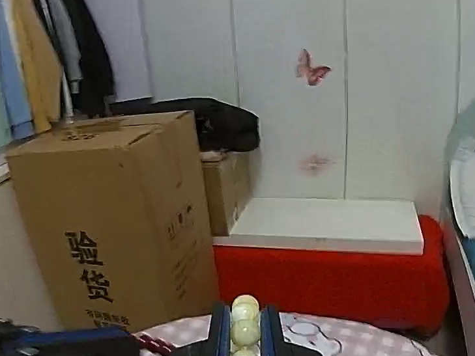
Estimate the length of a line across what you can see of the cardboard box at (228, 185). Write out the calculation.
True size: about 24.6 cm
Opposite edges: (224, 154), (233, 225)
Apparent size = sqrt((233 - 224)^2 + (225 - 154)^2) = 72 px
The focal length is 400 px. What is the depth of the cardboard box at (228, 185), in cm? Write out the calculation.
Depth = focal length * true size / apparent size = 400 * 24.6 / 72 = 136.7 cm
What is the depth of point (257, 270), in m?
1.285
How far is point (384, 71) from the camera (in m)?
1.244
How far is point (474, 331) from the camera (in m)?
0.842
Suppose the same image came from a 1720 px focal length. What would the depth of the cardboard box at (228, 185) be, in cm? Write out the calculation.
Depth = focal length * true size / apparent size = 1720 * 24.6 / 72 = 587.7 cm
